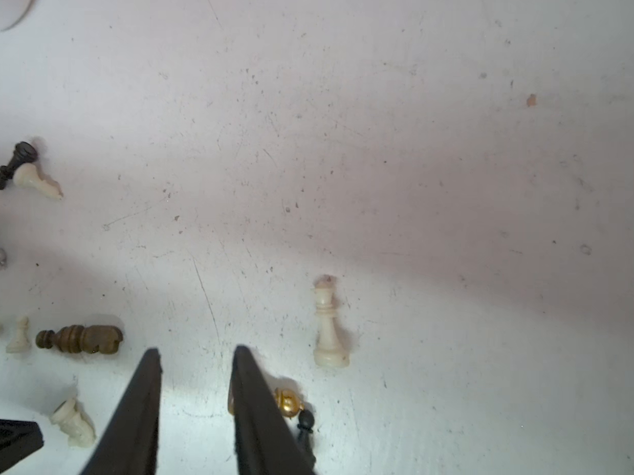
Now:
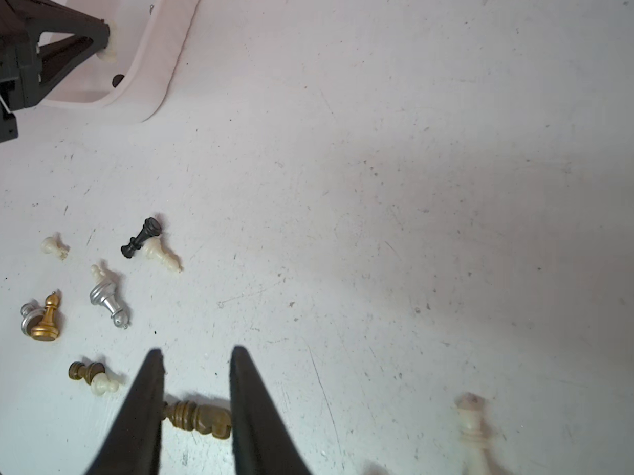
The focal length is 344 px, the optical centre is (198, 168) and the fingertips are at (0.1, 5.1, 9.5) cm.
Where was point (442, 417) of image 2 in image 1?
[303, 298]
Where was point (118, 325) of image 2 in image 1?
out of view
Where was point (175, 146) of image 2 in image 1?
[48, 59]
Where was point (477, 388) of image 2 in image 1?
[331, 270]
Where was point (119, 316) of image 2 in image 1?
out of view
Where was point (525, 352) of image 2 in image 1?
[369, 234]
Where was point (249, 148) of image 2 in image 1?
[133, 59]
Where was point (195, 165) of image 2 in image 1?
[73, 80]
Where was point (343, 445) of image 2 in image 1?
[222, 337]
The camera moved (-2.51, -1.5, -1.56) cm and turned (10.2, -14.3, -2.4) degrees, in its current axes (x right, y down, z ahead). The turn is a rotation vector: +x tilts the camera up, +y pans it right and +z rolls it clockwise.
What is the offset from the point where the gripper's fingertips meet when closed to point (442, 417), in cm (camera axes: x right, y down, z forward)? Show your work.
Same point in image 1: (303, 298)
Lens distortion: small
Corrected for the turn = (303, 298) rotated by (-10.2, 14.3, 2.4) degrees = (415, 404)
Disparity in x = 415 − 442 = -27 px
Pixels from centre = 415 − 198 = 217 px
Depth = (focal length × move right − pixels from centre × move ahead) ÷ disparity = (344 × (-2.51) − 217 × (-1.56)) ÷ (-27) = (-863.44 − (-338.52)) ÷ (-27) = -524.92 ÷ (-27) = 19.4 cm
Right of the camera ≈ 13.8 cm
Down from the camera ≈ 13.1 cm
Offset = (right, down, depth) − fingertips = (13.8, 13.1, 19.4) − (0.1, 5.1, 9.5) = (13.7, 8.0, 9.9) cm
Is that point where the fingertips would close? no
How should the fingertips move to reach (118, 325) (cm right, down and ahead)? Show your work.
Same point in image 1: out of view, so can't triangulate
Depth ≈ 30.0 cm
Right of the camera ≈ -6.9 cm
Down from the camera ≈ 12.7 cm
Offset = (right, down, depth) − fingertips = (-6.9, 12.7, 30.0) − (0.1, 5.1, 9.5) = (-7.0, 7.6, 20.5) cm
Is that point where the fingertips would close? no
